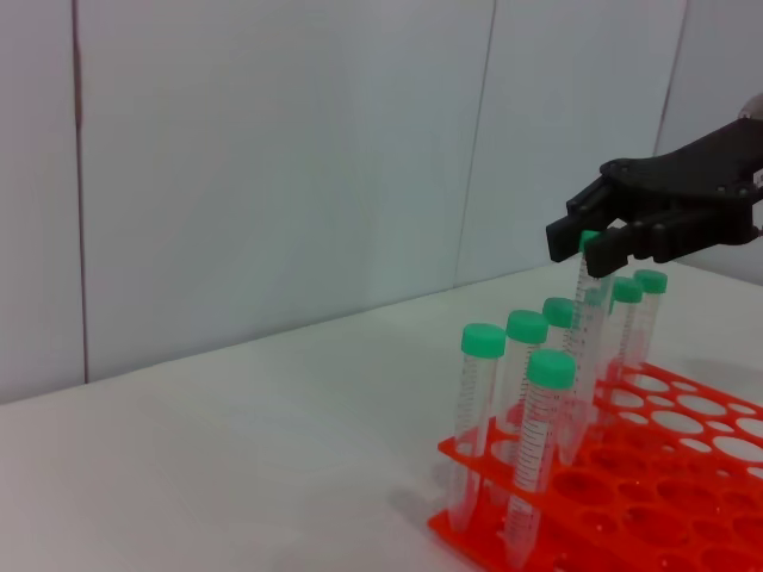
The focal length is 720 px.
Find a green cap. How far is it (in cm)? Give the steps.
Pixel: (552, 368)
Opposite edges: (528, 364), (575, 374)
Size in the image = √((575 - 528)² + (374 - 364)²) = 48 px
Physical size ≈ 2.1 cm
Distance = focal length · physical size / size in the image = 720 · 2.1 / 48 = 31.5 cm
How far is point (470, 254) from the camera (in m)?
0.77
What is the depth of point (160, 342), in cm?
54.5
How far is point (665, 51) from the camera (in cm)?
88.0
